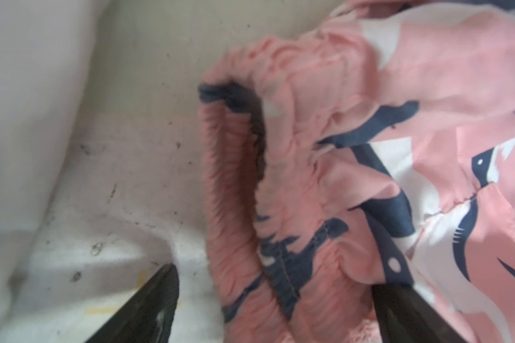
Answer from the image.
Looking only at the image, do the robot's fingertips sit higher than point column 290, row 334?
yes

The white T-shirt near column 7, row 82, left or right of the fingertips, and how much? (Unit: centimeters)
left by 6.3cm

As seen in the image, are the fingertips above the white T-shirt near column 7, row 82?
no

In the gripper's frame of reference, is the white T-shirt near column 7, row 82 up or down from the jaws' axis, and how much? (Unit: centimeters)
up by 7.4cm

